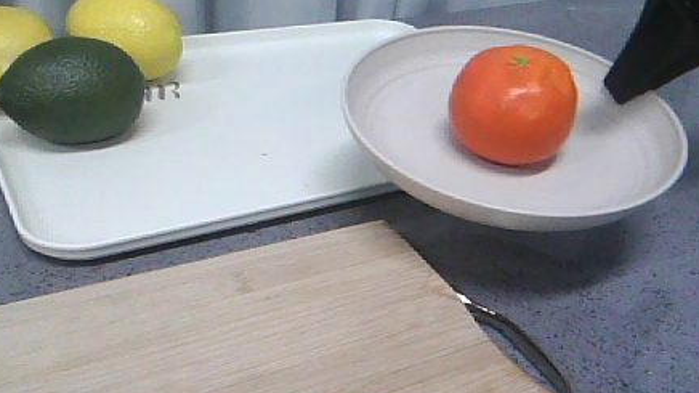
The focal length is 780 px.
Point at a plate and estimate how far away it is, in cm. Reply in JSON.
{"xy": [621, 158], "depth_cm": 47.1}
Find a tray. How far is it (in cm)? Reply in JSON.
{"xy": [239, 141], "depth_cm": 53.9}
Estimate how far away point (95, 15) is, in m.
0.552
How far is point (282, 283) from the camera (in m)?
0.400
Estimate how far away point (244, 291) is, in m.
0.391
